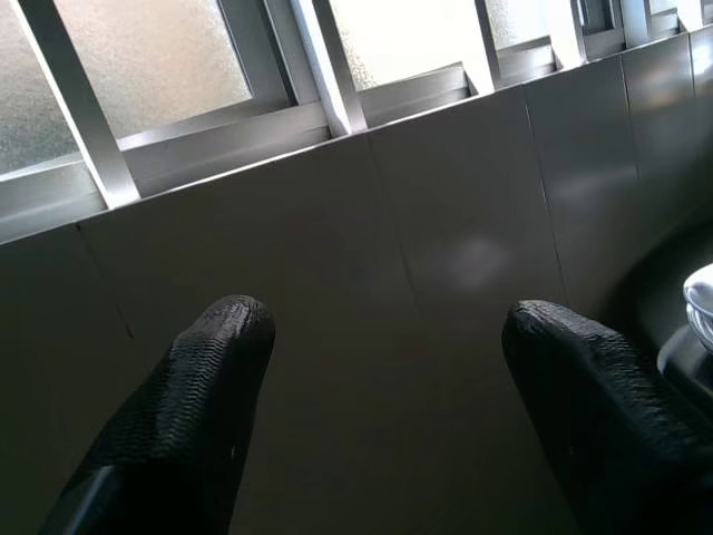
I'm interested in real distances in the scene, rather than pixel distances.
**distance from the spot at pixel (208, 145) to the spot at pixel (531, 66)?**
approx. 413 mm

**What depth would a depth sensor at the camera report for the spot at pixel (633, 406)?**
approx. 61 mm

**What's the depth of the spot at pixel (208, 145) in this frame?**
approx. 338 mm

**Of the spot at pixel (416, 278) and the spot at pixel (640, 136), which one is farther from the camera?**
the spot at pixel (640, 136)

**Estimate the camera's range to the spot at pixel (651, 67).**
approx. 553 mm

